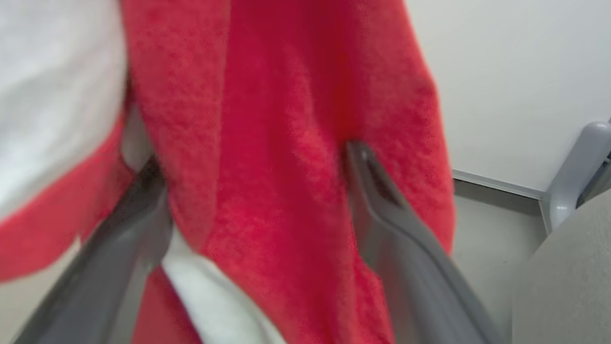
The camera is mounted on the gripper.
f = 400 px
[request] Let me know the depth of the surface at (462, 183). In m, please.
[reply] around 0.833 m
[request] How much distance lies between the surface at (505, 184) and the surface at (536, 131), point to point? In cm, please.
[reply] around 12.1 cm
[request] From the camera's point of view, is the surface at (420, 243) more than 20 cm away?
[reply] no
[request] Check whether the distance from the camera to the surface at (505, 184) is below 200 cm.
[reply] yes
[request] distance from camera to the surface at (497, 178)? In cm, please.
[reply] around 73.4 cm
